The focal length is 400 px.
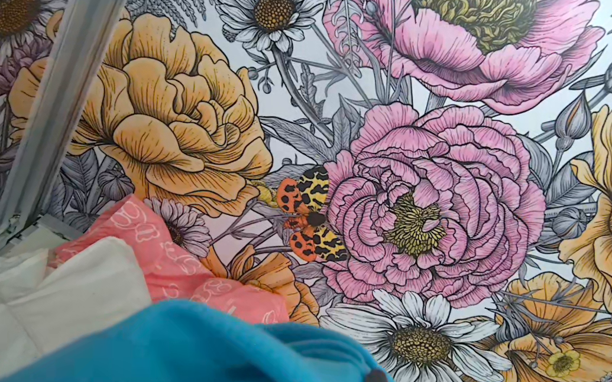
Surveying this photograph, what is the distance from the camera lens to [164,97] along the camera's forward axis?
0.562 metres

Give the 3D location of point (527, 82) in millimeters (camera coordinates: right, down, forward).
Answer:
(286, -131, 471)

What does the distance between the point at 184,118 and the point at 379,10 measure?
0.294 metres

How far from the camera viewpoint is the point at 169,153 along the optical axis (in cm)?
59.9

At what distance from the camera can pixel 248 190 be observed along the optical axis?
606 millimetres

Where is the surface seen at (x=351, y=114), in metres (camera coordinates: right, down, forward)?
(0.064, -0.097, 0.529)

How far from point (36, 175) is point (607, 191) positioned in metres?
0.809

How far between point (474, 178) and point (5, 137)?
0.602 meters

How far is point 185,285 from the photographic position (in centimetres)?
61.6

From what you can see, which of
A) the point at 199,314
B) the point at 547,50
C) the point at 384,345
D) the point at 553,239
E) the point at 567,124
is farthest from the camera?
the point at 384,345

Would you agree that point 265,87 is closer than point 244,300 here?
Yes

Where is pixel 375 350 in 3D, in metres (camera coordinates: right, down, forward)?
(0.126, 0.261, 0.704)

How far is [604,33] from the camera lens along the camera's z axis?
1.414 ft

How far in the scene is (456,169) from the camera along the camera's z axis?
537 millimetres

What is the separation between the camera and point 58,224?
67.3cm

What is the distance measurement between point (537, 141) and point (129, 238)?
1.873ft

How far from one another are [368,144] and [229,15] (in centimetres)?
23.2

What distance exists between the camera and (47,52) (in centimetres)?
50.6

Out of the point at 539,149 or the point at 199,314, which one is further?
the point at 539,149

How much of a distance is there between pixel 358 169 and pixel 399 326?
0.922 feet

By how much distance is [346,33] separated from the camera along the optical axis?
19.09 inches

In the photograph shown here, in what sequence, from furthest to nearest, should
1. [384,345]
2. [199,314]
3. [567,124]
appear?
[384,345] → [567,124] → [199,314]

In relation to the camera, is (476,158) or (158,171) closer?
(476,158)
